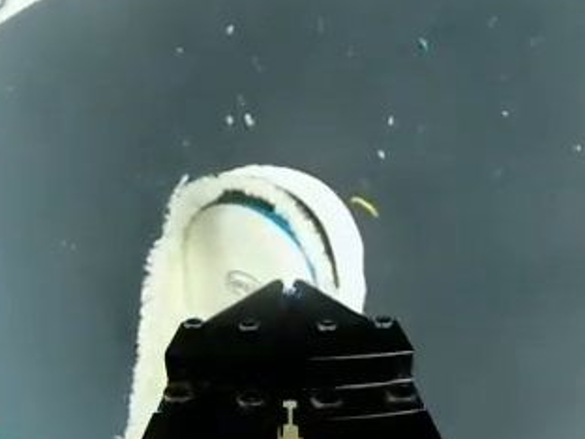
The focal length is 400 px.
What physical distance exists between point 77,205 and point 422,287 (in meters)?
0.19

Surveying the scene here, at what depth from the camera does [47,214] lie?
215 millimetres

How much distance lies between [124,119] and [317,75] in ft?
0.34

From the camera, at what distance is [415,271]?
16.4cm

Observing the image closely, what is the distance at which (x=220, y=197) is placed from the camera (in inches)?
4.93

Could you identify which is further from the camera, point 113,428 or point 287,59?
point 113,428

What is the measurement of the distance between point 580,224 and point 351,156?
0.11 meters

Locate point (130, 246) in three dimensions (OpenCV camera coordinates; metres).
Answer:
(-0.086, 0.017, 0.200)

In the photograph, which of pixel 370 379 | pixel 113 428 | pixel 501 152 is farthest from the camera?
pixel 113 428

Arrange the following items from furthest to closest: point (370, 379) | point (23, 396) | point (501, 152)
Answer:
point (23, 396)
point (501, 152)
point (370, 379)

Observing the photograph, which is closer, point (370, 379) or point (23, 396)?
point (370, 379)

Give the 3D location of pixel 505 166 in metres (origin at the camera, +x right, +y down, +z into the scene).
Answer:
(0.089, -0.019, 0.147)

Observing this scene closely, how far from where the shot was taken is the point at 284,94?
0.543 feet

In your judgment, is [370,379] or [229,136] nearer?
[370,379]

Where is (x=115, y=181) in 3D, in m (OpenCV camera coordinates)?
(-0.094, -0.018, 0.196)

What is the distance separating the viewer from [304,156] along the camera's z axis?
0.551ft

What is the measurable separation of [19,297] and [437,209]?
278 millimetres

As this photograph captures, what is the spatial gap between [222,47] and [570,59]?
161mm

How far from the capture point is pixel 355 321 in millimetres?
94

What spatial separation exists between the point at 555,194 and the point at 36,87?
0.962 feet

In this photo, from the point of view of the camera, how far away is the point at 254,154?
0.17m

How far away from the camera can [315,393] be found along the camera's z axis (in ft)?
0.25

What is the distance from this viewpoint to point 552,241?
0.15 metres
